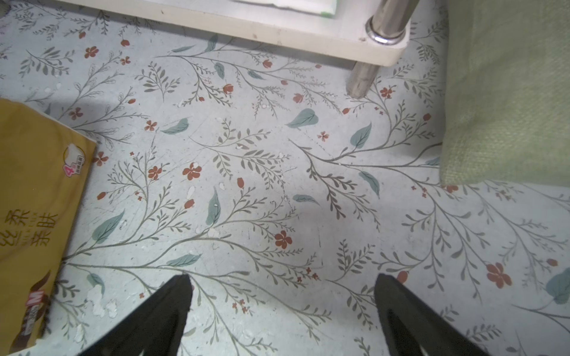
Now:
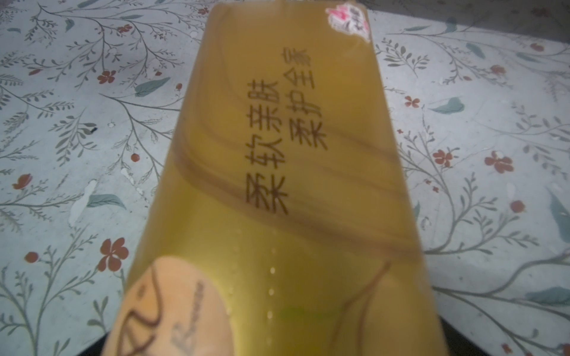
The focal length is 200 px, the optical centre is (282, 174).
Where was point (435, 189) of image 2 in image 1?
[140, 198]
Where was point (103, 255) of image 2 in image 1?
out of view
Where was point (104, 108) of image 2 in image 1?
out of view
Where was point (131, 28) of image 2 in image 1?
out of view
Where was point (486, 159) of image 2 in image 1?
[184, 170]
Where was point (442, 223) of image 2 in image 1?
[134, 223]
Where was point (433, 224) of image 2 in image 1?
[128, 224]
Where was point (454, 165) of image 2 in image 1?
[159, 178]
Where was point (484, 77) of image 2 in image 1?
[215, 96]
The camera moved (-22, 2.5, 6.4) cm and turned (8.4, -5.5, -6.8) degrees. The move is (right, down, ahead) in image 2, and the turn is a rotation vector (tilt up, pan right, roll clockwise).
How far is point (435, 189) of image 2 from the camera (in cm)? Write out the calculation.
Same point in image 1: (140, 198)
Lens distortion: small
Corrected for the turn = (140, 198) rotated by (-8.4, 5.5, 6.8) degrees = (161, 211)
Shift in x = 161 - 435 = -274 px
Pixels from centre = 161 - 282 = -121 px
Depth = (focal length * move right - pixels from centre * move ahead) / shift = (200 * (-22) - (-121) * 6.4) / (-274) = (-4400 - (-774.4)) / (-274) = -3625.6 / (-274) = 13.2 cm
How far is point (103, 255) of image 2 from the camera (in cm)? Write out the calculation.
Same point in image 1: out of view, so can't triangulate
Depth: about 12.3 cm
